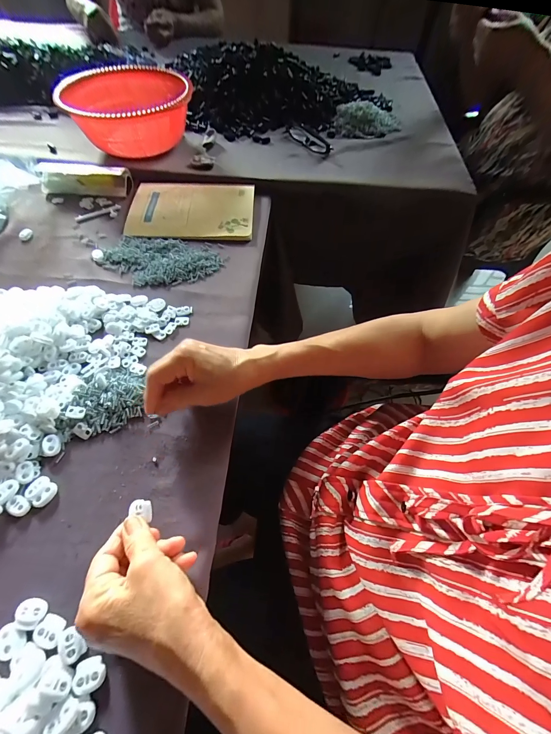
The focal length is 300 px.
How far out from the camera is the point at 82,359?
0.367 meters

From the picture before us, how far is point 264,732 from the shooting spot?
172 mm

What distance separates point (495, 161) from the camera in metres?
0.696

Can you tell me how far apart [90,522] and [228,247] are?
407 millimetres

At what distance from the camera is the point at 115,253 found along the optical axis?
46.6 centimetres

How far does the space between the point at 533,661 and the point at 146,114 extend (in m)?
0.748

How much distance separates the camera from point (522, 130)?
649 mm

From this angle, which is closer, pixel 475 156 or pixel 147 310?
pixel 147 310

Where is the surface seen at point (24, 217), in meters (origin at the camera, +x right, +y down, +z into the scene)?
(-0.433, -0.258, 0.520)

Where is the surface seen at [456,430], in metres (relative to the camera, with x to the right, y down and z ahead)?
(0.159, 0.056, 0.265)

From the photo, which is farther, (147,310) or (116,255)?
(116,255)

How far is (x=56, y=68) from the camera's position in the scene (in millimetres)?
704

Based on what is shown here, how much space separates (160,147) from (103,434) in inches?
22.35

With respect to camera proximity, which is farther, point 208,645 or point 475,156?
point 475,156

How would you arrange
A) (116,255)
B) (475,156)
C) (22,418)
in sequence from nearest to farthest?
(22,418) < (116,255) < (475,156)

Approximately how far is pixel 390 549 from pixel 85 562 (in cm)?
26.3

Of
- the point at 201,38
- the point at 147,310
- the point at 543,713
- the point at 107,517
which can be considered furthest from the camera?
the point at 201,38

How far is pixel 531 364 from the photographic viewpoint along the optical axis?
226 mm

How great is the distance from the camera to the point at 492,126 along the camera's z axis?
0.718 meters

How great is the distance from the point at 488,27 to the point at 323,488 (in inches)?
35.43

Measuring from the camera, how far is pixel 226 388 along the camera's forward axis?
29.9cm

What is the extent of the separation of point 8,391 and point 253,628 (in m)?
0.407

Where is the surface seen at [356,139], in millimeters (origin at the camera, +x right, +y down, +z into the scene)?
(177, -500, 663)
